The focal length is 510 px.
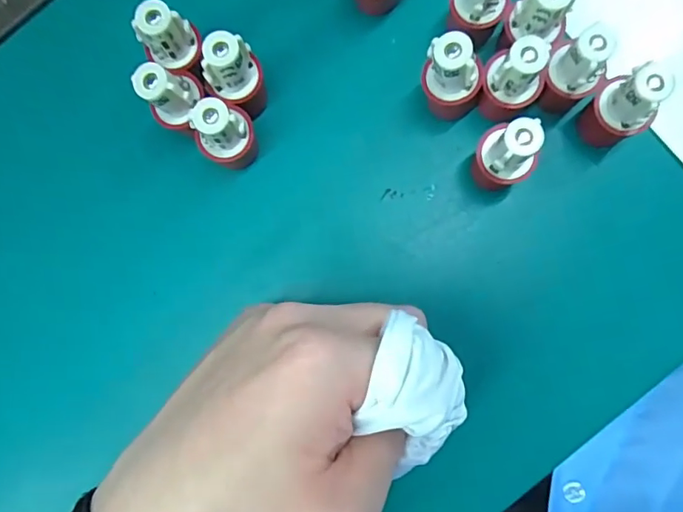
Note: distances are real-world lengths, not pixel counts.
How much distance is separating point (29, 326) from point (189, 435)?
0.426 meters

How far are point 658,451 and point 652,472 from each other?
0.039ft

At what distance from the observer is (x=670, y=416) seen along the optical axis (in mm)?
289

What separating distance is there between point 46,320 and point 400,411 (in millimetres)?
490

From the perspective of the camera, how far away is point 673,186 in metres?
0.222

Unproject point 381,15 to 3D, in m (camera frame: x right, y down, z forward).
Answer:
(0.018, -0.108, 0.236)

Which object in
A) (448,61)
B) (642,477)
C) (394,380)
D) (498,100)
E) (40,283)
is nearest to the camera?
(394,380)

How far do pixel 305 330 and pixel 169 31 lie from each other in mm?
131

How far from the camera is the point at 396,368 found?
0.501 ft

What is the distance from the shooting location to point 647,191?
0.224m

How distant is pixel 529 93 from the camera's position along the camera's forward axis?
208 millimetres

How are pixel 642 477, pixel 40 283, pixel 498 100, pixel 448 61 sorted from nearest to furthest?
pixel 448 61 → pixel 498 100 → pixel 642 477 → pixel 40 283

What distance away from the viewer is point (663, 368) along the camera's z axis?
21.9 cm

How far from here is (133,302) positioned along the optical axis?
22.06 inches

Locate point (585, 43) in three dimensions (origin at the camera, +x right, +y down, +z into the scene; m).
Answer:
(0.087, -0.076, 0.189)

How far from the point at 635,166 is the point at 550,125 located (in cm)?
4.0

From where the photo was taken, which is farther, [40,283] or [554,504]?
[40,283]

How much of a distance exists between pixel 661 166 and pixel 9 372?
1.852 feet

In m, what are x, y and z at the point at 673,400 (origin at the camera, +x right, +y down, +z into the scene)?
(0.187, 0.082, 0.291)

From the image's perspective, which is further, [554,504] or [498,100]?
[554,504]

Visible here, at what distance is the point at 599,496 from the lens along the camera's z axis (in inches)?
11.26

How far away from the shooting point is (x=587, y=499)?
11.35 inches
